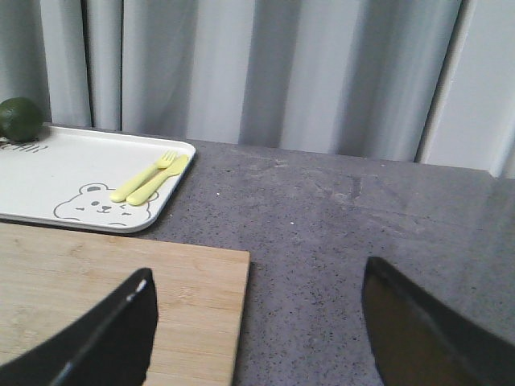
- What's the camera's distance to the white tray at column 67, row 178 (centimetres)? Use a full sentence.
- In camera coordinates, the white tray at column 67, row 178 has a depth of 55.8 cm.
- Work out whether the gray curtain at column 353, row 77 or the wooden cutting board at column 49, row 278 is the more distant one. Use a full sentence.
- Ranking the gray curtain at column 353, row 77 and the wooden cutting board at column 49, row 278 by depth, the farther comes out as the gray curtain.
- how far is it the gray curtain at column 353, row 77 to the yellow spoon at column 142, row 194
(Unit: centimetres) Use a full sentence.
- Measured point to point, the gray curtain at column 353, row 77 and the yellow spoon at column 142, row 194 are 40.5 cm apart.
